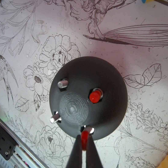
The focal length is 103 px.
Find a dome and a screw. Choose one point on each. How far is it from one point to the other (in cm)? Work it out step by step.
Dome: pixel (106, 72), depth ≈ 12.4 cm
Screw: pixel (88, 129), depth ≈ 10.9 cm
Gap in the image plane ≈ 6.2 cm
Depth gap = 12.4 - 10.9 = 1.5 cm
Distance = sqrt(gap in the image plane^2 + depth gap^2) = sqrt(6.2^2 + 1.5^2) = 6.4 cm
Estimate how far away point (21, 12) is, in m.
0.266
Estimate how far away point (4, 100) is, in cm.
31.9
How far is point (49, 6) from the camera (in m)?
0.240
